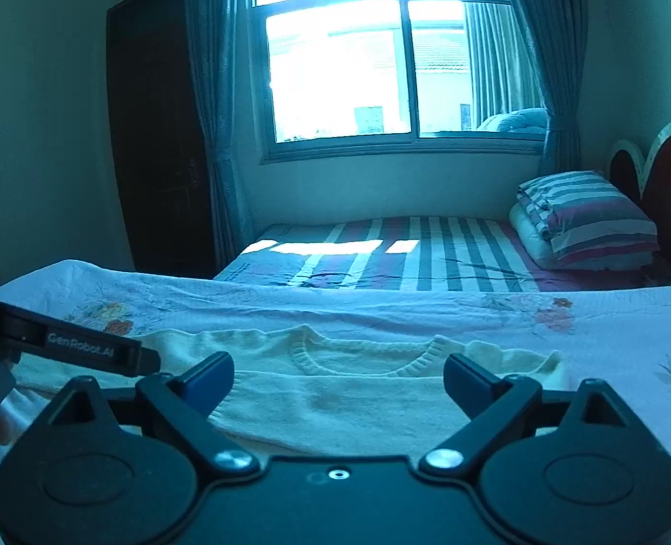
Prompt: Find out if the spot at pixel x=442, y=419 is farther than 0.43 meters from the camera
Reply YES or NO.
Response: NO

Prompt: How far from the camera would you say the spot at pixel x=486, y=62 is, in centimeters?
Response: 269 centimeters

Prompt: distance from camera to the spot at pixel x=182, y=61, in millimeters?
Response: 1793 millimeters

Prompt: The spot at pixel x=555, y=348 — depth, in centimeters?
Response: 35 centimeters

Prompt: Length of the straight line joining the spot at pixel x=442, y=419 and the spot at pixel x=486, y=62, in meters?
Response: 3.43 meters

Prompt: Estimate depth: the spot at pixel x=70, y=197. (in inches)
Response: 77 inches

